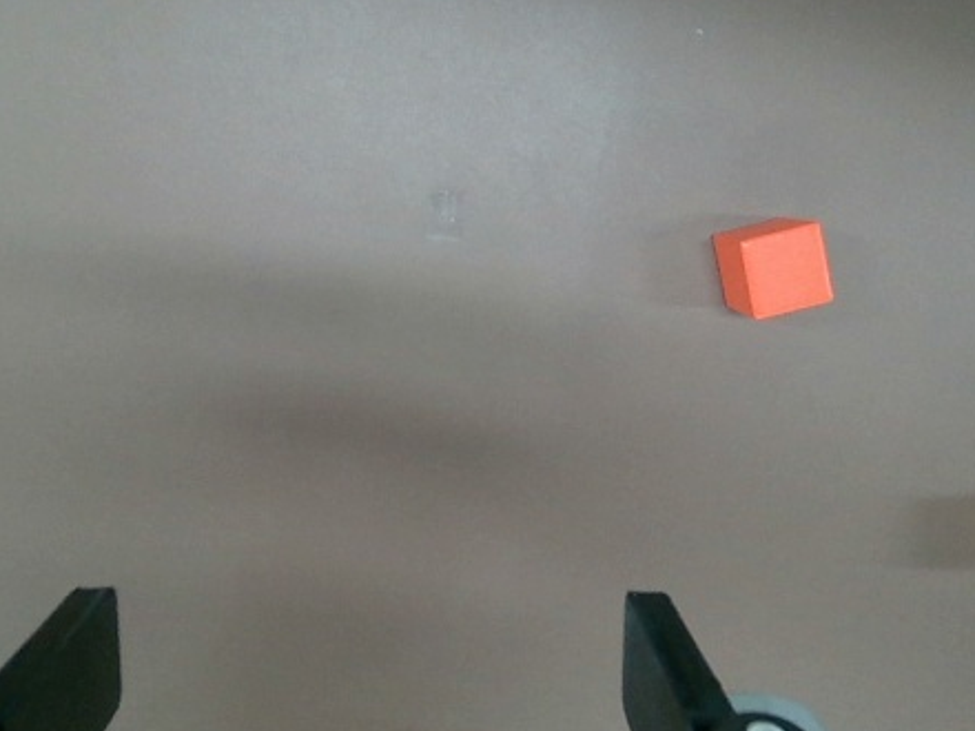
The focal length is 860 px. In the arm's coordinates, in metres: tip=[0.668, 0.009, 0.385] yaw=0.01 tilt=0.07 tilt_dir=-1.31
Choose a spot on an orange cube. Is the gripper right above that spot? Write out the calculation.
Orange cube: pixel (772, 264)
Where the gripper would land: (401, 287)
Offset right in the image ~ 0.221 m
Offset up in the image ~ 0.017 m
Image right, in the arm's axes = (cos(yaw), sin(yaw)) = (cos(0.01), sin(0.01)) = (1.000, 0.010)
Image up, in the arm's axes = (-sin(yaw), cos(yaw)) = (-0.010, 1.000)
Move = offset right * image right + offset up * image up = 0.221 * (1.000, 0.010) + 0.017 * (-0.010, 1.000) = (0.221, 0.019) m
Target = tip + move = (0.668, 0.009) + (0.221, 0.019) = (0.889, 0.028) m
Distance to move = sqrt(0.221**2 + 0.019**2) = 0.222 m
Lined up (within 0.02 m)? 0.222 >= 0.02, so no
